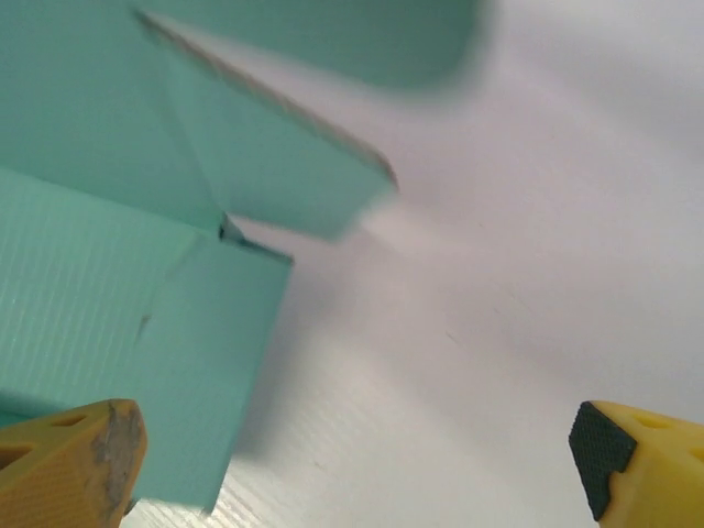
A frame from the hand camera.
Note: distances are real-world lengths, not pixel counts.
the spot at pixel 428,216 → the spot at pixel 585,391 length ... 10 centimeters.
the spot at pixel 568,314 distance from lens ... 19 centimeters.
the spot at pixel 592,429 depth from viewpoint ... 9 centimeters.
